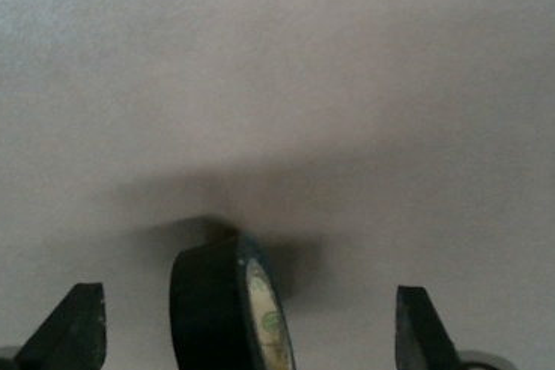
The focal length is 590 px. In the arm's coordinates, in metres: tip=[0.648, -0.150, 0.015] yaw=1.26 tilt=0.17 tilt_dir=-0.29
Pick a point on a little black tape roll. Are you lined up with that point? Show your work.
Little black tape roll: pixel (227, 354)
Going straight down, the gripper lands at: (249, 330)
Gap right in the image ≈ -0.002 m
Gap up in the image ≈ 0.015 m, ignoring height (the point only appears below the landing spot because of the viewpoint)
Image right, in the arm's axes = (cos(yaw), sin(yaw)) = (cos(1.26), sin(1.26)) = (0.306, 0.952)
Image up, in the arm's axes = (-sin(yaw), cos(yaw)) = (-0.952, 0.306)
Move = gap right × image right + gap up × image up = -0.002 × (0.306, 0.952) + 0.015 × (-0.952, 0.306) = (-0.015, 0.003) m
Goal = tip + move = (0.648, -0.150) + (-0.015, 0.003) = (0.633, -0.147) m
Length of the move = √((-0.015)² + 0.003²) = 0.015 m
Lined up (within 0.02 m)? 0.015 < 0.02, so yes
